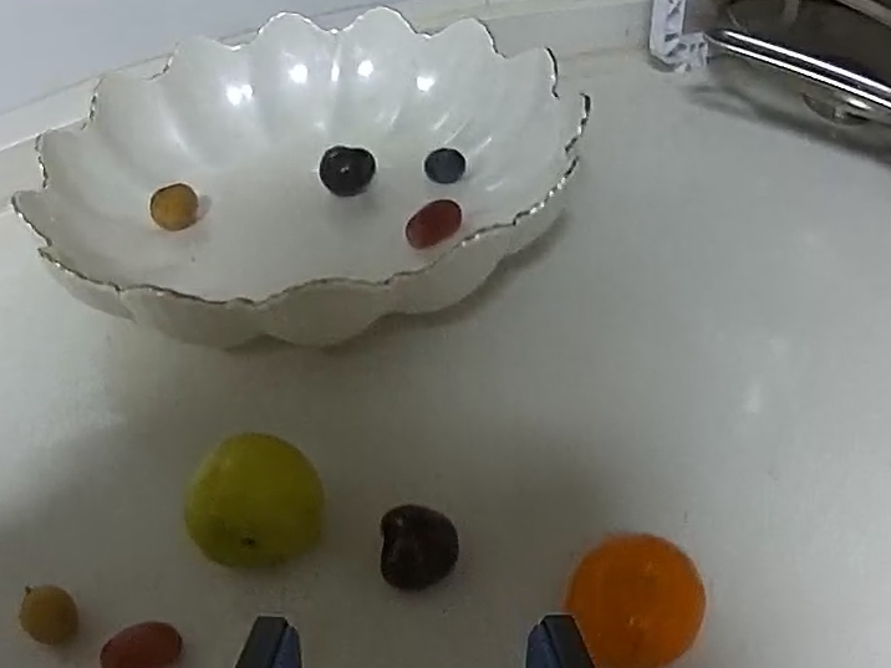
### Please work out how wide the dark cherry at (418,539) is.
Somewhere near 2.6 centimetres.

### The white scalloped bowl at (280,258) is how far from the dark cherry at (418,539)?
I'd say 18.8 centimetres.

